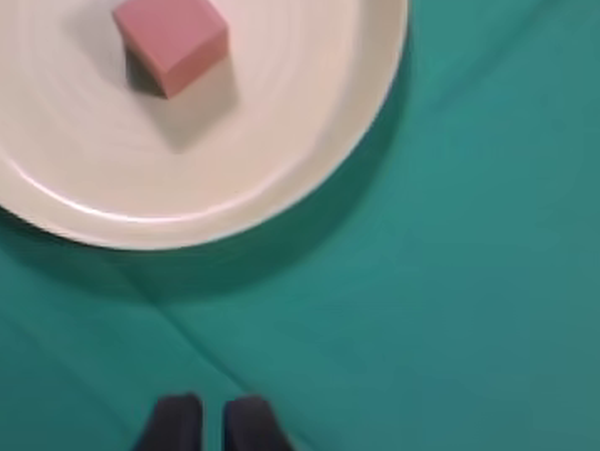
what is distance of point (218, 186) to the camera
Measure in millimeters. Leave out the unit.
343

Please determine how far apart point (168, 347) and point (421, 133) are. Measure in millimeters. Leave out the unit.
140

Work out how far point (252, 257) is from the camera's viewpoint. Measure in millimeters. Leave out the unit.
347

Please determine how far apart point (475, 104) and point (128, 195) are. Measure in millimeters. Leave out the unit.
152

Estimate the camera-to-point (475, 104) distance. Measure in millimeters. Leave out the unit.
359

